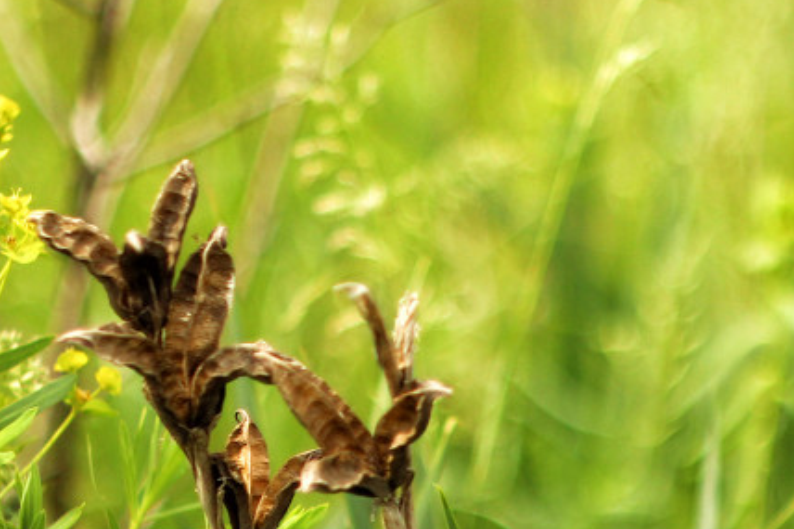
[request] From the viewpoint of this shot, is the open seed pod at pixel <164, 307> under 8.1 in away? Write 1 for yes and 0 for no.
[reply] 0
